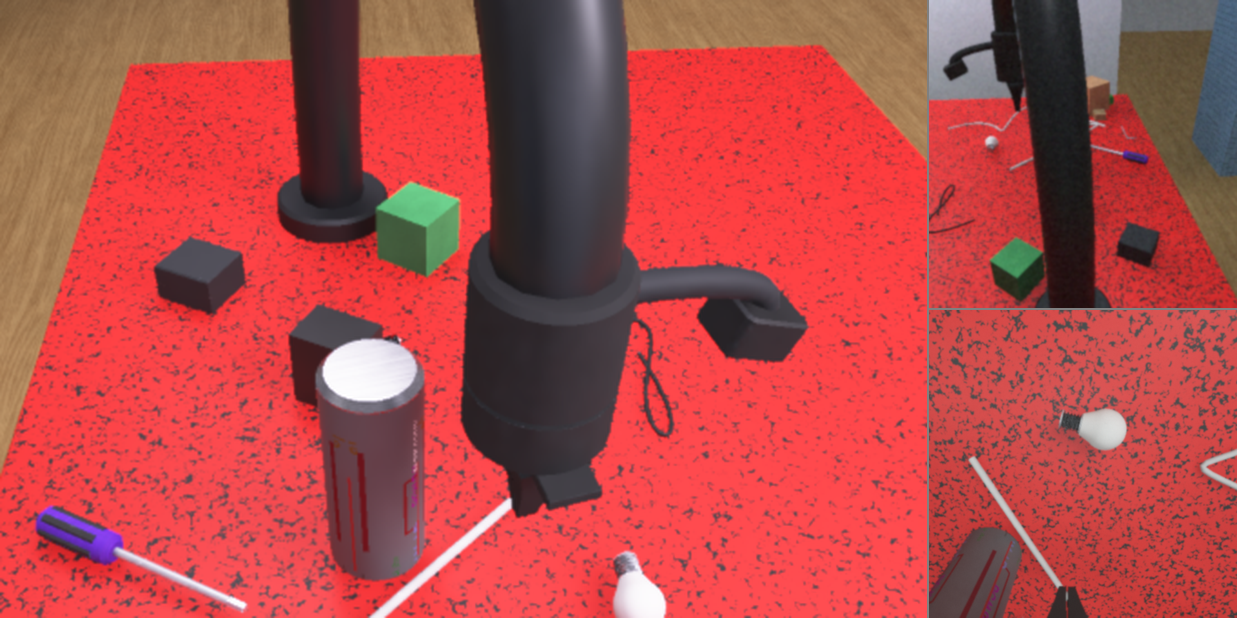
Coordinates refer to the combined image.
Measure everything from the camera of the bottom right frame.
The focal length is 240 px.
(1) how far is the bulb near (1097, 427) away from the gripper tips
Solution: 92mm
